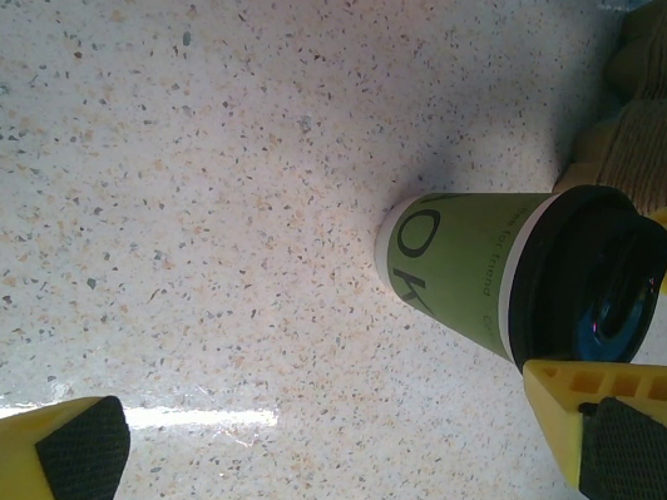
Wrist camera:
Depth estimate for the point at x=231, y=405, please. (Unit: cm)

roughly 24.1 centimetres

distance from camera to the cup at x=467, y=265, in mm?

roughly 203 millimetres

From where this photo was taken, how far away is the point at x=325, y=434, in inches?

roughly 10.9 inches

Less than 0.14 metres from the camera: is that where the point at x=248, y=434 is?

nope

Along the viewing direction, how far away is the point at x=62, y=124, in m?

roughly 0.181 metres

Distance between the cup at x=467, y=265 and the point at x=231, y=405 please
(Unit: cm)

roughly 13.2 centimetres

